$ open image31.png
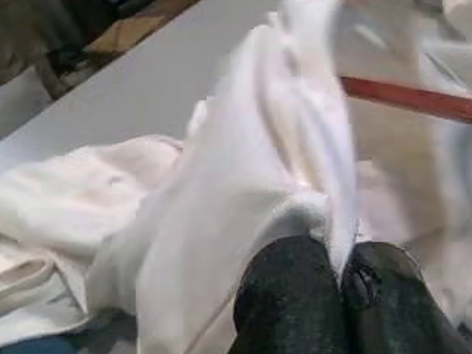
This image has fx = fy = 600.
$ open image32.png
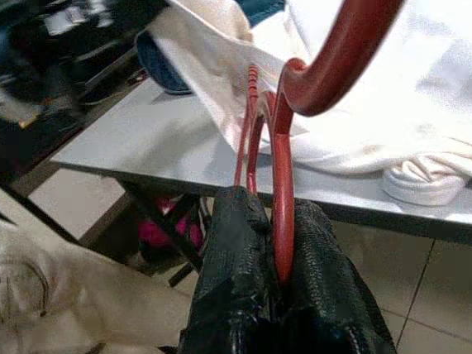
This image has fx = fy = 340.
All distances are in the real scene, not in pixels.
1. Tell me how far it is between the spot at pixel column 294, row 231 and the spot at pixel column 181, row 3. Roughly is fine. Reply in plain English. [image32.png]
Looks like 17 centimeters.
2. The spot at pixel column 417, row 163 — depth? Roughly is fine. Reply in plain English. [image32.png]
The spot at pixel column 417, row 163 sits about 17 centimeters away.
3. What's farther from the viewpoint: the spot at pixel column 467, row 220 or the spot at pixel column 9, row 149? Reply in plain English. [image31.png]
It would be the spot at pixel column 9, row 149.
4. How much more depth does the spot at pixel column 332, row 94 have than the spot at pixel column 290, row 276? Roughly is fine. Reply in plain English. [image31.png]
6 centimeters behind.
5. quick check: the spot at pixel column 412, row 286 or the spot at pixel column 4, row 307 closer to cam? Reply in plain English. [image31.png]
That would be the spot at pixel column 412, row 286.
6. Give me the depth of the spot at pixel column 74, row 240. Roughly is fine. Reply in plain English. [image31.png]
Estimated at 36 centimeters.
